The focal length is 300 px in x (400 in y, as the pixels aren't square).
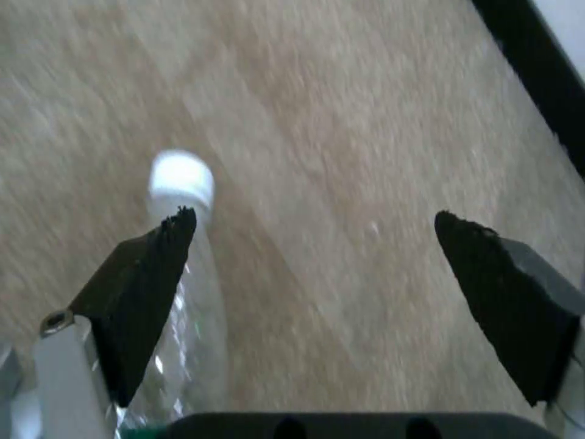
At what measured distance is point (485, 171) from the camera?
1.090 ft

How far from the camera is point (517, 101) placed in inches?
15.94

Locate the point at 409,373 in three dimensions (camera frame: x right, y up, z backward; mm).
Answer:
(88, -86, -223)

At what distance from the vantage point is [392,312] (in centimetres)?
23.2

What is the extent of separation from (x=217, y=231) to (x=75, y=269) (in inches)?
2.99

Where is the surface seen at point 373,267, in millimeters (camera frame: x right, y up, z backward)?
(64, -28, -236)

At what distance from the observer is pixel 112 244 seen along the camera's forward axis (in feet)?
0.543

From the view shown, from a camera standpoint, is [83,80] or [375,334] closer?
[83,80]

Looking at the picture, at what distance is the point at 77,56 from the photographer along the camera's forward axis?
0.178 metres

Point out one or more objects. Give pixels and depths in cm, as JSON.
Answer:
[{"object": "bottle", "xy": [189, 292], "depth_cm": 17.6}]

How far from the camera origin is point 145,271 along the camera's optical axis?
8.5 cm

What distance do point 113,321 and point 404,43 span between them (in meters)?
0.347

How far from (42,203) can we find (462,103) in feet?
1.298

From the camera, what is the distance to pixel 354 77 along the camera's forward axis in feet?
0.915

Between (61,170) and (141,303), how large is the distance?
0.123 metres

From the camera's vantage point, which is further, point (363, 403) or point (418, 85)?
point (418, 85)

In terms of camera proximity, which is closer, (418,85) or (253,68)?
(253,68)

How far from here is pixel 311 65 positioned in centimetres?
25.8
